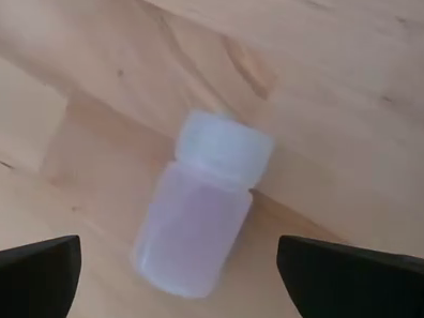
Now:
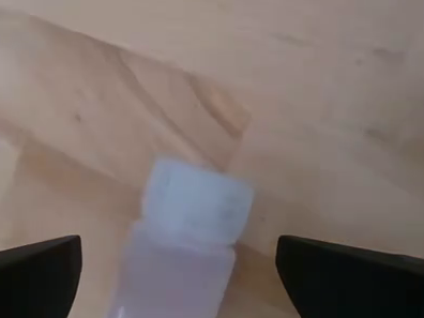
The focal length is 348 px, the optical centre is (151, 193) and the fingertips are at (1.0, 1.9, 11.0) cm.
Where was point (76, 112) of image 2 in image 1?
[119, 68]
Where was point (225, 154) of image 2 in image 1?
[250, 109]
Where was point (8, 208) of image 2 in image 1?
[56, 150]
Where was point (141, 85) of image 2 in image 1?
[180, 43]
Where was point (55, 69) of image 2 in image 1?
[102, 27]
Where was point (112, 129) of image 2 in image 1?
[151, 83]
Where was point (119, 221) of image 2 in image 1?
[153, 164]
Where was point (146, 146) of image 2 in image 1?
[180, 99]
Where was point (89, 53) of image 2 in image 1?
[135, 13]
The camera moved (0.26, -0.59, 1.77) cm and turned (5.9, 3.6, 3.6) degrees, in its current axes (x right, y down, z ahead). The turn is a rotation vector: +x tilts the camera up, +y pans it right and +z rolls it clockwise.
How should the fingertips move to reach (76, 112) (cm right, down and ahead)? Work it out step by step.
Match in image 1: (119, 68)
Lens distortion: small
With the camera's turn undone = (119, 68) rotated by (-5.9, -3.6, -3.6) degrees = (92, 109)
Shift in x = 92 − 76 = 16 px
Pixels from centre = 92 − 151 = -59 px
Depth = (focal length × move right − pixels from centre × move ahead) / shift = (348 × 0.26 − (-59) × 1.77) / 16 = (90.48 − (-104.43)) / 16 = 194.91 / 16 = 12.2 cm
Right of the camera = (x − centre x) × depth / focal length = (76 − 151) × 12.2 / 348 = -2.6 cm
Down from the camera = (y − centre y) × depth / focal length = (112 − 193) × 12.2 / 348 = -2.8 cm
From the fingertips = (right, down, depth) − fingertips = (-2.6, -2.8, 12.2) − (1.0, 1.9, 11.0) = (-3.6, -4.7, 1.2) cm
Between the fingers? no
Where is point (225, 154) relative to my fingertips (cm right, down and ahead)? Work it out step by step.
Match in image 1: (250, 109)
Lens distortion: small, but the parallax is too slight for a reliable depth
Depth ≈ 10.6 cm
Right of the camera = (x − centre x) × depth / focal length = (225 − 151) × 10.6 / 348 = 2.3 cm
Down from the camera = (y − centre y) × depth / focal length = (154 − 193) × 10.6 / 348 = -1.2 cm
From the fingertips = (right, down, depth) − fingertips = (2.3, -1.2, 10.6) − (1.0, 1.9, 11.0) = (1.3, -3.1, -0.4) cm
Between the fingers? no
